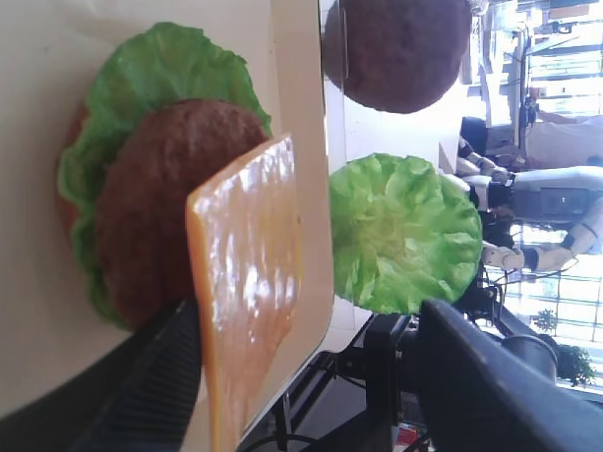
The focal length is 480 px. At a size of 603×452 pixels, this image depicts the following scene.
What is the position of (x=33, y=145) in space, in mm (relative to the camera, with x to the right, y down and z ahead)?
(-82, -25, 148)

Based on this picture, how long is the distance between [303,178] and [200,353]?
0.18 m

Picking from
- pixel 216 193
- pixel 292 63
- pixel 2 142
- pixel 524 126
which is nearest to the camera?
pixel 216 193

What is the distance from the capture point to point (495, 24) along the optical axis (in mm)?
1521

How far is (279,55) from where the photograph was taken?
0.27 m

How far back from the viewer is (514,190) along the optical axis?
56.87 inches

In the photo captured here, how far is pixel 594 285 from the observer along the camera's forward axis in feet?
12.50

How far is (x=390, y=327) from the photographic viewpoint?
50.2 centimetres

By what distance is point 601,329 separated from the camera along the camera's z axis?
12.514 ft

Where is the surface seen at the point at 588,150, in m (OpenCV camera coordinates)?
(1.513, -0.397, 2.534)

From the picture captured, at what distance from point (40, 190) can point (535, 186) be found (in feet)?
4.82

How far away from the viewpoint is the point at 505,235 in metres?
1.44

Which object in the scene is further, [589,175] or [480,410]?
[589,175]

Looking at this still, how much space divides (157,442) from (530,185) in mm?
1504

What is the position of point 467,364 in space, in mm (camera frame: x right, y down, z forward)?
(30, 25, 90)

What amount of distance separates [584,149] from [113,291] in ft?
9.49

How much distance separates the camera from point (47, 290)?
6.18 inches

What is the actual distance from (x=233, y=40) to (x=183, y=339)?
0.561 ft

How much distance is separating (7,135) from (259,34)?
0.480 ft

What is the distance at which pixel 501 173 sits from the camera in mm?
1547

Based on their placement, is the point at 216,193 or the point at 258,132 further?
the point at 258,132

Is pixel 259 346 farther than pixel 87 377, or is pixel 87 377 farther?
pixel 259 346

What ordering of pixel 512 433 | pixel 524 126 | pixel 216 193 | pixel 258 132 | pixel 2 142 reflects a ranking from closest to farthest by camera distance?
pixel 512 433, pixel 216 193, pixel 2 142, pixel 258 132, pixel 524 126
